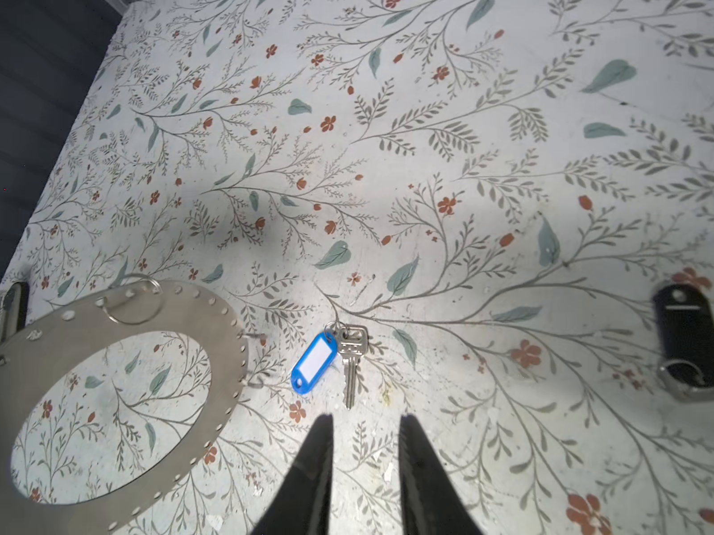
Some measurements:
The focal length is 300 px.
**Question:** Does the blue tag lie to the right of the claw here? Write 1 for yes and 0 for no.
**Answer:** 0

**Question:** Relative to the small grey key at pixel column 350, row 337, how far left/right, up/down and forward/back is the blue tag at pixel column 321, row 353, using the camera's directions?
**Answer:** 2.3 cm to the left, then 1.2 cm down, then 0.3 cm forward

